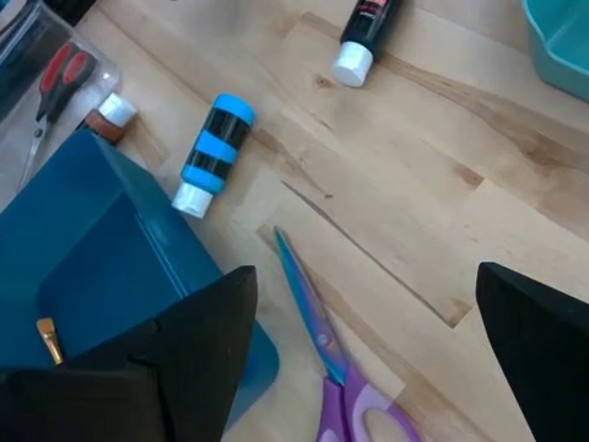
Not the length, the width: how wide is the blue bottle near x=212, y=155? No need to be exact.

That'd be about 3 cm.

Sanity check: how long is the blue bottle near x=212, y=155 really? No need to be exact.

around 10 cm

